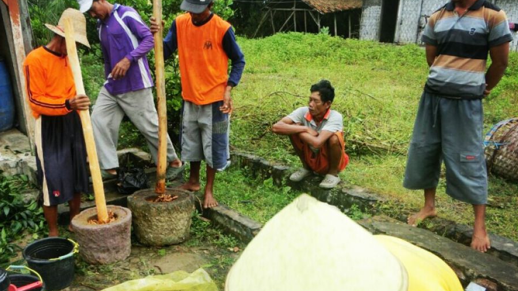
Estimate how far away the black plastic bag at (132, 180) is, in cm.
447.3
